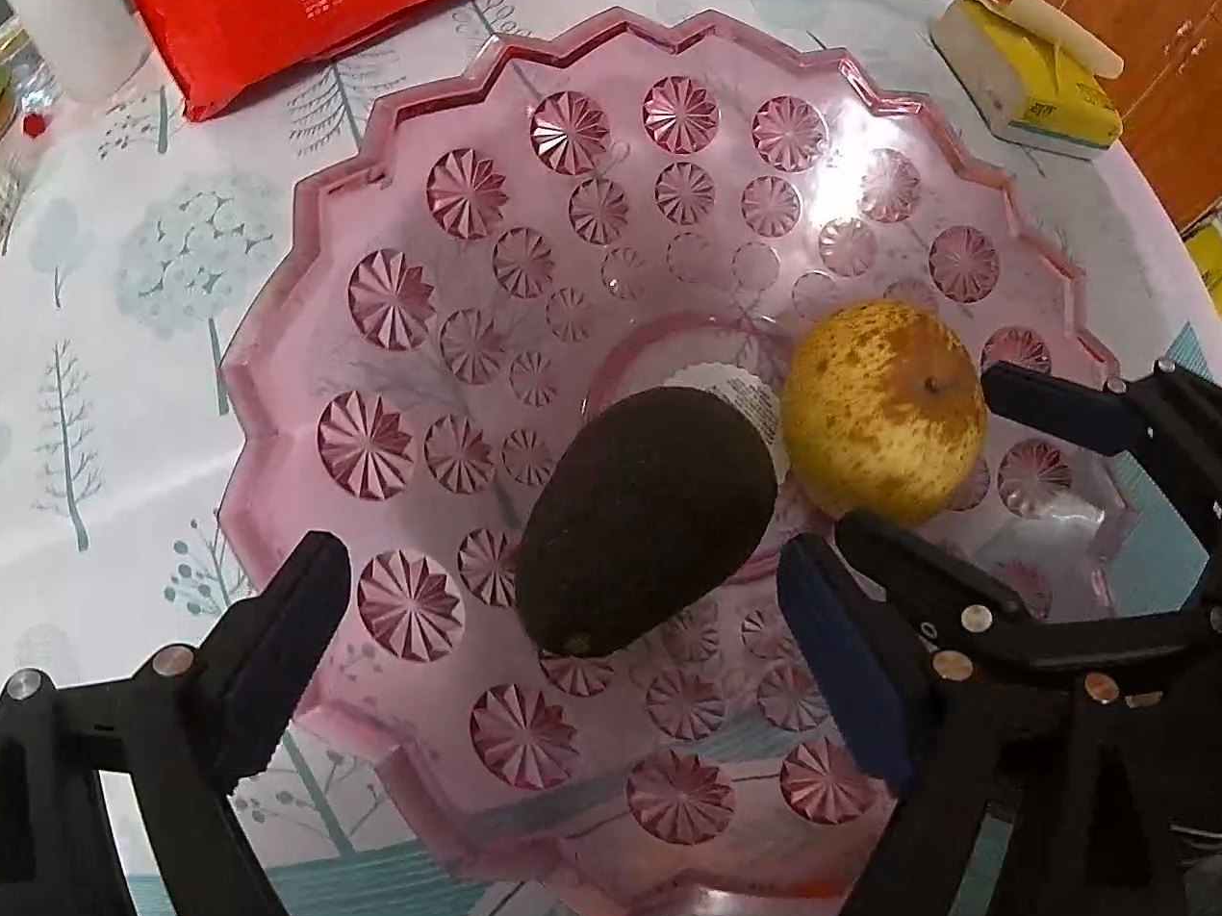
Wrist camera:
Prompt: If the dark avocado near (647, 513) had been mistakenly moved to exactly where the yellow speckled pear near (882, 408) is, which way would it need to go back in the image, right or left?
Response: left

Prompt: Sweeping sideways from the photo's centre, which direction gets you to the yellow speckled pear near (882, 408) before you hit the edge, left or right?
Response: right

